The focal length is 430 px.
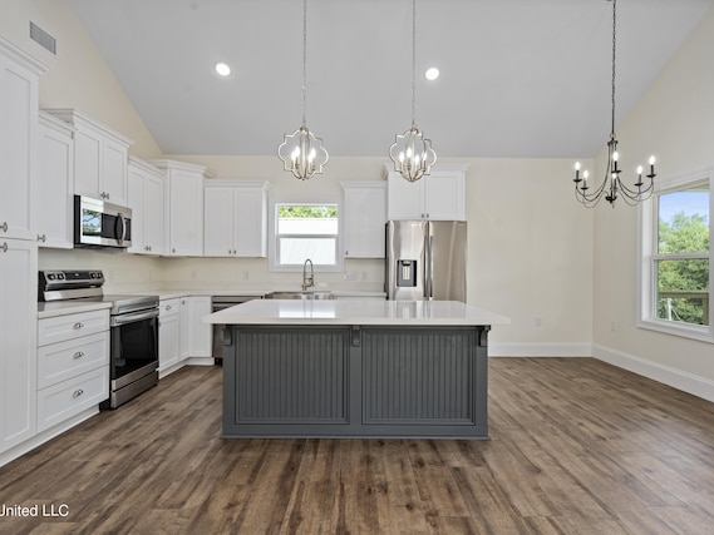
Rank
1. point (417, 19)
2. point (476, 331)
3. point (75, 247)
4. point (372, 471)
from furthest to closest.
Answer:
1. point (417, 19)
2. point (75, 247)
3. point (476, 331)
4. point (372, 471)

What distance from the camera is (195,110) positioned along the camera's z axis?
17.7 feet

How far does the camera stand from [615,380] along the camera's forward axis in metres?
4.73

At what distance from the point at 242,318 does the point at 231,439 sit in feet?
3.13

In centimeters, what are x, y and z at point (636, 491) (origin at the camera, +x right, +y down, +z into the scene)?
(153, 123, 236)

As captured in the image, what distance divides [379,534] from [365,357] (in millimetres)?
1255

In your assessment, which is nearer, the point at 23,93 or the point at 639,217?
the point at 23,93

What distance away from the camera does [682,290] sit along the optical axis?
180 inches

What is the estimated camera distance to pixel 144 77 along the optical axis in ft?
16.4

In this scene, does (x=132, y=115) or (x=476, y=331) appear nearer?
(x=476, y=331)

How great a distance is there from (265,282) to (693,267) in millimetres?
4992

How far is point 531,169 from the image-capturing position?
19.7 feet

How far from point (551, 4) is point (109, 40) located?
459cm

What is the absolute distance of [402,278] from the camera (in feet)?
17.4

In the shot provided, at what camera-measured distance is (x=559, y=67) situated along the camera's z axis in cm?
485

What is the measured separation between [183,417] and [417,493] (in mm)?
2077

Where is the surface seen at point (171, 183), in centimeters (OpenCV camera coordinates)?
(-228, -103, 534)

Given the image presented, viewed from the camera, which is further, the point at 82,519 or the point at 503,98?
the point at 503,98

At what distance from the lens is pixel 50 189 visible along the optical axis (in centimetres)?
341

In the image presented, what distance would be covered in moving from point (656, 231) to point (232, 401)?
193 inches

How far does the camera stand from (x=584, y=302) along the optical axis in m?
6.00

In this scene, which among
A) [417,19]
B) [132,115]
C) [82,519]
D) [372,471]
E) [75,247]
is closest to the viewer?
[82,519]

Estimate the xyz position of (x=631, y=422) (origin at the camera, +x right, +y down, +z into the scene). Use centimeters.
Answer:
(217, 123, 341)
